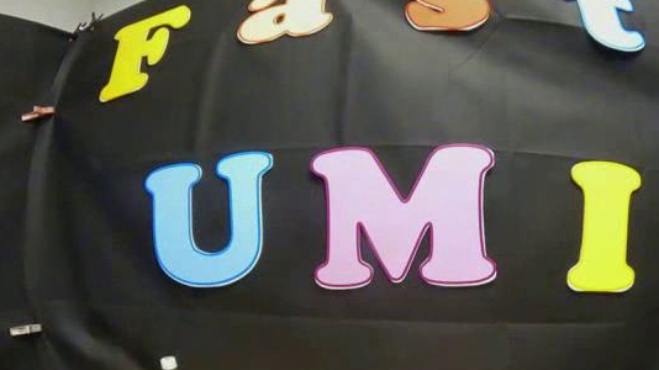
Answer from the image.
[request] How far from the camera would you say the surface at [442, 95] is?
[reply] 809 mm or so.
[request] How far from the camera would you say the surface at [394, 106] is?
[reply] 826 mm or so.
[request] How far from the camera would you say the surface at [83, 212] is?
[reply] 1010 mm or so.
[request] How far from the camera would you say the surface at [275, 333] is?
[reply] 792 mm or so.
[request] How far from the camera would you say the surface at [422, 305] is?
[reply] 723 mm or so.
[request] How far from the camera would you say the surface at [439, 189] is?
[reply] 759 mm or so.
